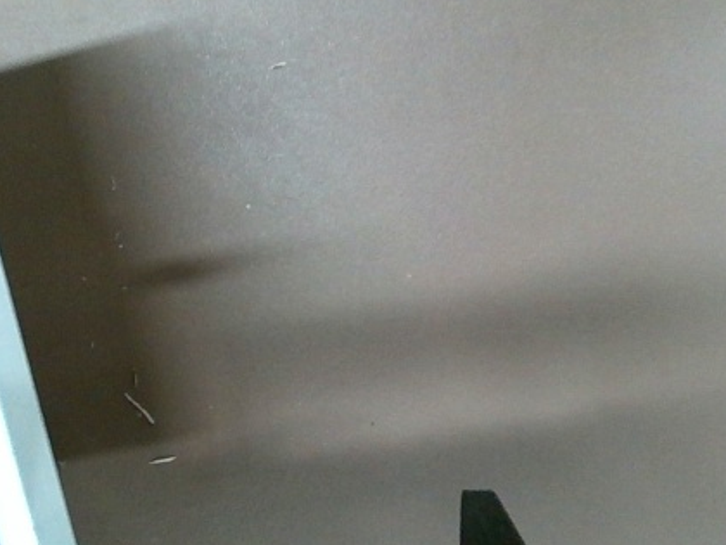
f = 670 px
(1) depth from camera for pixel (168, 381)
1: 0.192m 2: 0.272m 3: 0.095m 4: 0.135m
Solution: 2
(2) How far away from the viewer does pixel (229, 512) sit?
1: 0.280m 2: 0.582m
Solution: 1
(3) How far does pixel (90, 262) lie from the point of view of this shot?
1: 0.550m 2: 0.266m
Solution: 2
(4) Could you check if pixel (152, 125) is closer to the camera than 0.1m?
1: Yes 2: No
Solution: 2
